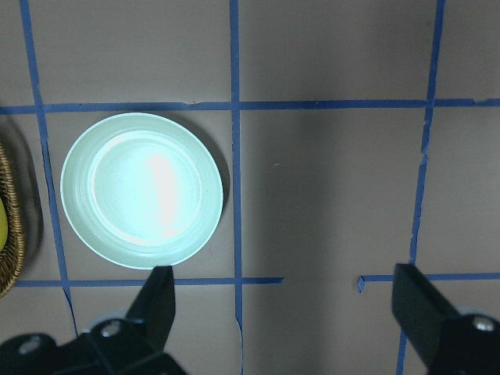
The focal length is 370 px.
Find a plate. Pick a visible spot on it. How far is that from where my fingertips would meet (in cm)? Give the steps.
Where the fingertips would meet: at (282, 274), depth ≈ 15.9 cm
Plate: at (141, 185), depth ≈ 46.7 cm
Ahead = object depth - fingertip depth = 46.7 - 15.9 = 30.8 cm
Right of the fingertips ≈ -15.7 cm
Down from the fingertips ≈ -3.9 cm
Total distance = √(ahead² + right² + down²) = √(30.8² + (-15.7)² + (-3.9)²) = 34.8 cm
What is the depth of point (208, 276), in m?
0.51
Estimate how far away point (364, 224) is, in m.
0.49
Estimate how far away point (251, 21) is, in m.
0.42
